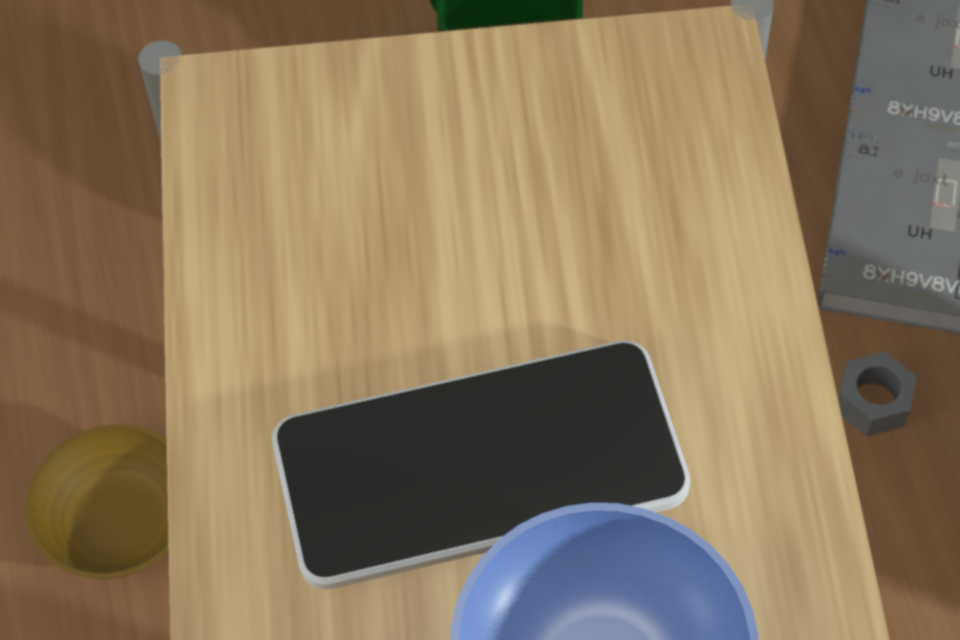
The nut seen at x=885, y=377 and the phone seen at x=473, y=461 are 43.0 cm apart.
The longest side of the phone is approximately 14.8 cm.
